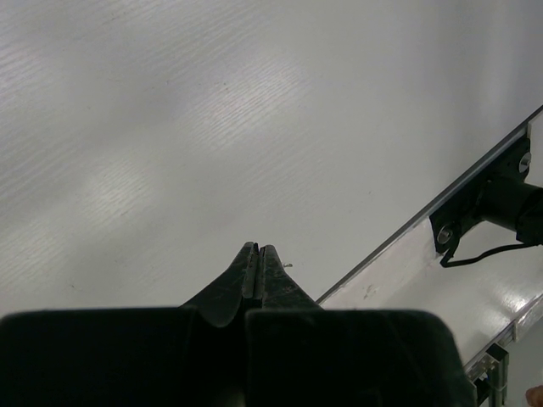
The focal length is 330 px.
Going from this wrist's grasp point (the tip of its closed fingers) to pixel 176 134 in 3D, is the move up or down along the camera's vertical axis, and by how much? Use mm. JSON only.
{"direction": "up", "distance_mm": 67}

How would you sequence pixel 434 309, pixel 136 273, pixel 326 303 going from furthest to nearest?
pixel 434 309 > pixel 326 303 > pixel 136 273

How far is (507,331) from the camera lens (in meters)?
0.742

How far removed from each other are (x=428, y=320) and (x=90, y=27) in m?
0.221

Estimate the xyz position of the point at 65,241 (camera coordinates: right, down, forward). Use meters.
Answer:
(-0.138, 0.022, 0.218)

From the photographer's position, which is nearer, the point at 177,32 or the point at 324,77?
the point at 177,32

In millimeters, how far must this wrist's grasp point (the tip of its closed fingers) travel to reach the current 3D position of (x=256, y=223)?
141

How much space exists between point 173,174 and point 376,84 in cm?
19.6

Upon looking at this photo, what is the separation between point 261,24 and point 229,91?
5.1 centimetres

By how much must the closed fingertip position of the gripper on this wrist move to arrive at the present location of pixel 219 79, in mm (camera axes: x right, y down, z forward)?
(-32, -105, 78)

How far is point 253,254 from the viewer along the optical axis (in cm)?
12.3

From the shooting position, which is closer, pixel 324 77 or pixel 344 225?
pixel 324 77

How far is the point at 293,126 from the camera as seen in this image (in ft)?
0.892

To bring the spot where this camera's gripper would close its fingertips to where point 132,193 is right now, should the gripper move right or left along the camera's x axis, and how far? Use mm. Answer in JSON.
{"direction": "left", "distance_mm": 91}

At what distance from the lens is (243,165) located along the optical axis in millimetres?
262

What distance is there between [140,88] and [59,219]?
0.323 feet

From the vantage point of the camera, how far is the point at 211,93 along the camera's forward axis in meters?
0.229

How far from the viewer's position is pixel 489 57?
1.187 ft

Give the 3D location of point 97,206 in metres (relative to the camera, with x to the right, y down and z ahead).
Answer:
(-0.117, -0.001, 0.220)

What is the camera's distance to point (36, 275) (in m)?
0.217

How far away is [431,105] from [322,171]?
5.76 inches

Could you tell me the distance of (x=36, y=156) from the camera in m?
0.192

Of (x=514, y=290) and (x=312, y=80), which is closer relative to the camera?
(x=312, y=80)

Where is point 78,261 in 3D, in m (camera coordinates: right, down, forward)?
(-0.135, 0.037, 0.227)

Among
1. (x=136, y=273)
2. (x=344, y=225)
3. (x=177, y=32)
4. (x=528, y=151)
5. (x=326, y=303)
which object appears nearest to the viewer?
(x=177, y=32)

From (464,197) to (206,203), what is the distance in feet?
1.152

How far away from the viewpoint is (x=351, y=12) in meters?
0.259
